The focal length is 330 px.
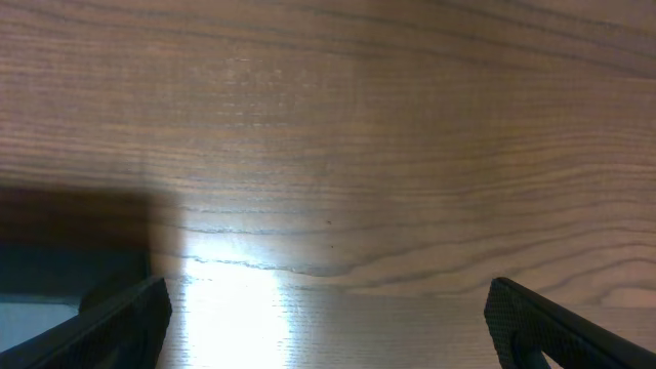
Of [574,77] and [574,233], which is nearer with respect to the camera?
[574,77]

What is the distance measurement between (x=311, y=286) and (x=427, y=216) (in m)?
0.11

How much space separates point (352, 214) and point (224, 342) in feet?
0.52

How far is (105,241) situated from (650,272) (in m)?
0.46

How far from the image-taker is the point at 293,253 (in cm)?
27.4

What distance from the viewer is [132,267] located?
0.25m

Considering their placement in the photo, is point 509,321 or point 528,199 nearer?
point 509,321

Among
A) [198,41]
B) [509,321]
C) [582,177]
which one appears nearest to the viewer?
[509,321]

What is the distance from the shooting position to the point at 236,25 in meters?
0.24

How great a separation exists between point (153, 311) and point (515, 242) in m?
0.28

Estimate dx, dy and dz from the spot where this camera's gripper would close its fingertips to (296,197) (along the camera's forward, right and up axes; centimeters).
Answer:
(17.1, -2.2, 2.4)

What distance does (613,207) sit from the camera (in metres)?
0.27

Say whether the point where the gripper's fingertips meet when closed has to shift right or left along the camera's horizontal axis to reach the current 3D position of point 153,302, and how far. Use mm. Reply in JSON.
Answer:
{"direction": "left", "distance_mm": 45}

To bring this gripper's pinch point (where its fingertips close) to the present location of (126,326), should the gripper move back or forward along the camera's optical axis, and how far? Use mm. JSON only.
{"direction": "back", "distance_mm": 20}

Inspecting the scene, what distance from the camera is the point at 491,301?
0.09m

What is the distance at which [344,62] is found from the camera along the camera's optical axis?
24.8cm

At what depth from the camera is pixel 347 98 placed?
0.25 metres

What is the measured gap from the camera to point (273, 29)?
9.58 inches

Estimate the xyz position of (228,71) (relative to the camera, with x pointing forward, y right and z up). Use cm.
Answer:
(24.8, -7.2, 8.4)

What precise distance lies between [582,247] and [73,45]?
1.419ft

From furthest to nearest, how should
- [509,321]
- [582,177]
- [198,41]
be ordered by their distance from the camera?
[582,177]
[198,41]
[509,321]

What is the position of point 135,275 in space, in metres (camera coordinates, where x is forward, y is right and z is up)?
(0.253, -0.145, -0.070)

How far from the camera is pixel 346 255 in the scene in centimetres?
27.5

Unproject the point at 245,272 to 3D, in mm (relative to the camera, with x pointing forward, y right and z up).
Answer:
(275, -66, -74)

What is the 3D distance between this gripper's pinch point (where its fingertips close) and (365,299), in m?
0.20

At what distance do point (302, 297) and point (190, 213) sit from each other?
116 mm
